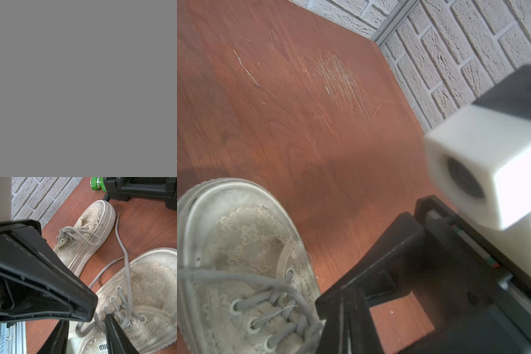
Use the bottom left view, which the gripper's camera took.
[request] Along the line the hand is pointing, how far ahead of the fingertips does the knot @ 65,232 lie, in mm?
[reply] 155 mm
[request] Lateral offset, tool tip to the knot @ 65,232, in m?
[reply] Left 0.050 m
